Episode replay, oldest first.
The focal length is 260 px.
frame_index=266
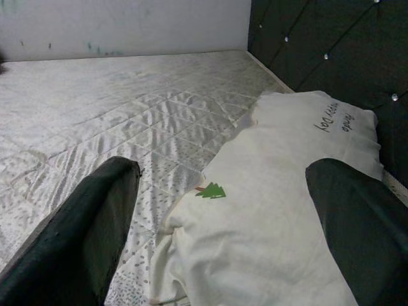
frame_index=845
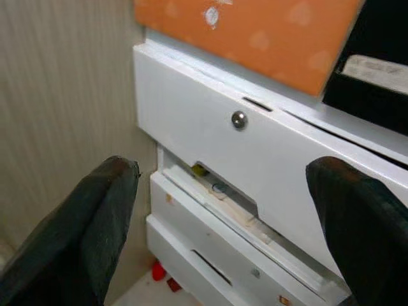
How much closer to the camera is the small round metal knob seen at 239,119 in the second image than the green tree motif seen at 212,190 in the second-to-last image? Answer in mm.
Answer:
138
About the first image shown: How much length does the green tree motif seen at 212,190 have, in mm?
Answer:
47
